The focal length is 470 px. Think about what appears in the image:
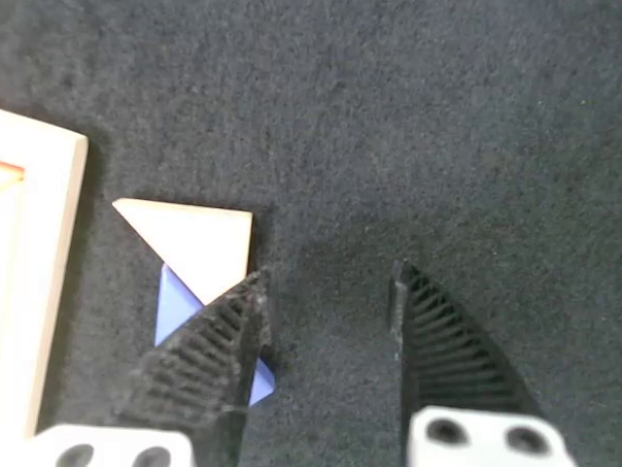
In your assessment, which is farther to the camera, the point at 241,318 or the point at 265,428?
the point at 265,428

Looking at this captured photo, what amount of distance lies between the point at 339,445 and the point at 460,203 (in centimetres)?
8.6

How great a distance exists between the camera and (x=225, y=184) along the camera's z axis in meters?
0.127

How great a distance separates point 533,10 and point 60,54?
4.69 inches

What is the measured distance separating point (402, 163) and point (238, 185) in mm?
45

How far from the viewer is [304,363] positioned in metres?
0.143

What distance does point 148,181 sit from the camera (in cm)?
12.5

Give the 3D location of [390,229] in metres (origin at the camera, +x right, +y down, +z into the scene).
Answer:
(0.023, -0.001, 0.133)

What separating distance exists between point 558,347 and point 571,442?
0.036 meters

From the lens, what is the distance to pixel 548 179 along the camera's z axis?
0.429ft

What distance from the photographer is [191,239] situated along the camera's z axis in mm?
123

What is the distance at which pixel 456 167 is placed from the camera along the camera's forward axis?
0.422ft

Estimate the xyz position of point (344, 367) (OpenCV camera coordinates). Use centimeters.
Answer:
(1.0, 4.1, 14.4)

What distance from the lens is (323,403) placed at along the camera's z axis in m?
0.148

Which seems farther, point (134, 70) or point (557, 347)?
point (557, 347)

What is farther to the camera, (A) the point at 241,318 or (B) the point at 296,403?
(B) the point at 296,403

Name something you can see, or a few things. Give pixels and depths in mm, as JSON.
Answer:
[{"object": "pale triangle", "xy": [201, 237], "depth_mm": 123}, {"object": "purple triangle", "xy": [174, 306], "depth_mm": 128}, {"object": "tray", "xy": [60, 237], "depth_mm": 124}]

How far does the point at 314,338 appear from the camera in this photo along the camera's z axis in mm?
141
